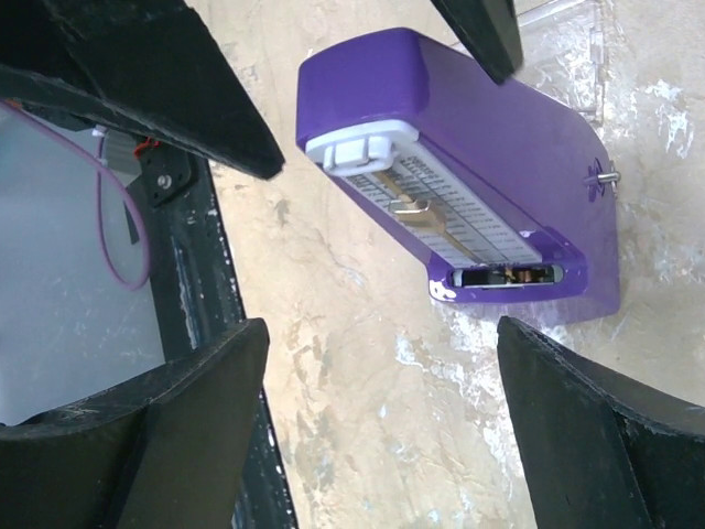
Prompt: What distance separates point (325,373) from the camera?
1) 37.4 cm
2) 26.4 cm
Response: 1) 37.4 cm

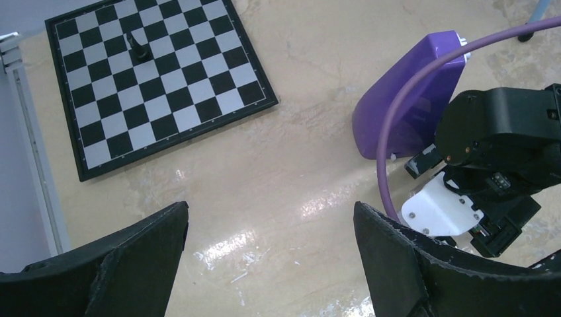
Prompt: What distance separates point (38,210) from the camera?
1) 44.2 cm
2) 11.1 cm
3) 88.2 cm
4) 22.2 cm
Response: 1) 44.2 cm

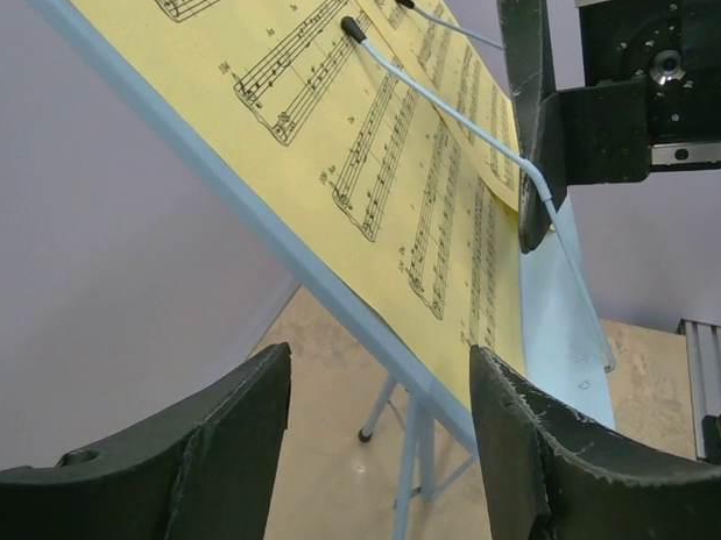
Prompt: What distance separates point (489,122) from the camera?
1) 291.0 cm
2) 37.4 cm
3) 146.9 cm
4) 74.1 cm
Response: 2) 37.4 cm

